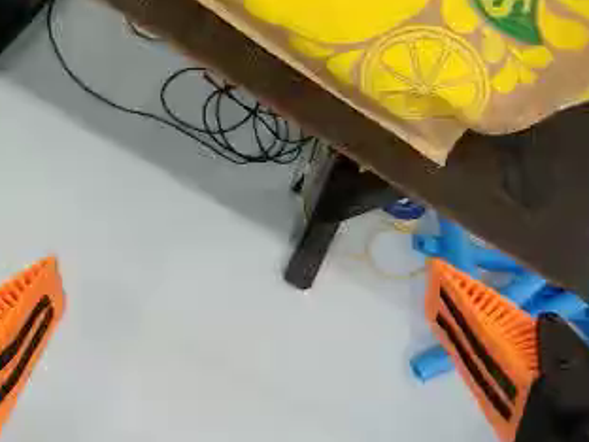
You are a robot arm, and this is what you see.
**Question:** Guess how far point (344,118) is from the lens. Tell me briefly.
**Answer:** Close to 498 mm.

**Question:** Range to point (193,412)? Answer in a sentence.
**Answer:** Its depth is about 987 mm.

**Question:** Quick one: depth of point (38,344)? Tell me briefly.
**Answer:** Roughly 154 mm from the viewpoint.

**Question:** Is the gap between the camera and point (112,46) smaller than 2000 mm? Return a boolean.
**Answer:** True

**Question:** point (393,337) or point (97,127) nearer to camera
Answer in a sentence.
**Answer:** The nearer one is point (97,127).

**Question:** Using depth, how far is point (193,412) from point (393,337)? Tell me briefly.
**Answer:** Looks like 550 mm.

